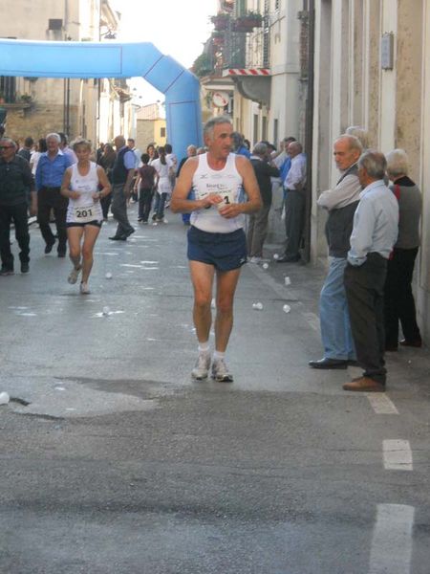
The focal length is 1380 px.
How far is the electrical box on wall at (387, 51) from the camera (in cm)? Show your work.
Endpoints: (387, 32), (387, 70)
Real span ≈ 39.8 cm
Apparent span = 70 − 32 = 38 px
Distance = focal length × real span / apparent span = 1380 × 39.8 / 38 = 1445.4 cm
